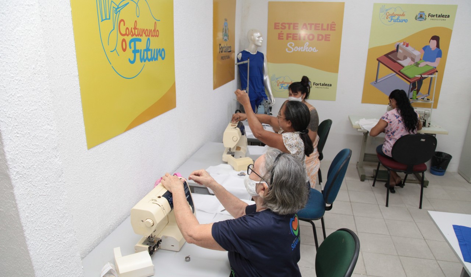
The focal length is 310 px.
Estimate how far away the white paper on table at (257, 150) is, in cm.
295.1
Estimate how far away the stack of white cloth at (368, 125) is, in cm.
416.0
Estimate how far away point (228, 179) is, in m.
2.256
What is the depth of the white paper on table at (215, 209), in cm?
186.4
